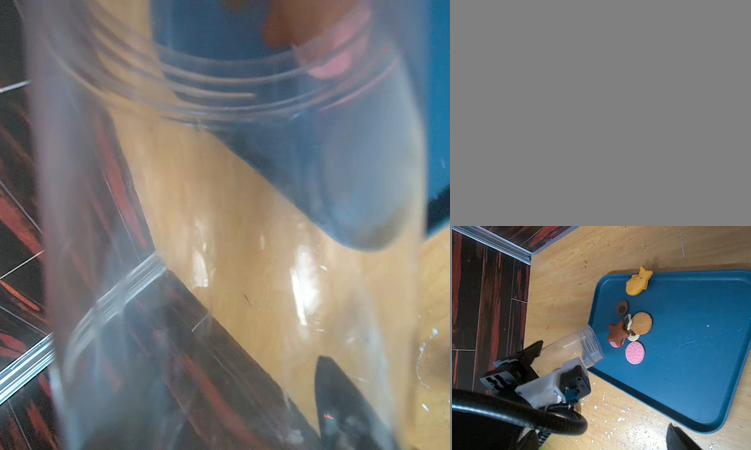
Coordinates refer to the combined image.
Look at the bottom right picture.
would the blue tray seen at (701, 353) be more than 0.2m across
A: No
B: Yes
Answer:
B: Yes
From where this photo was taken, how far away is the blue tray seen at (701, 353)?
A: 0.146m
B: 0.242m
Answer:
B: 0.242m
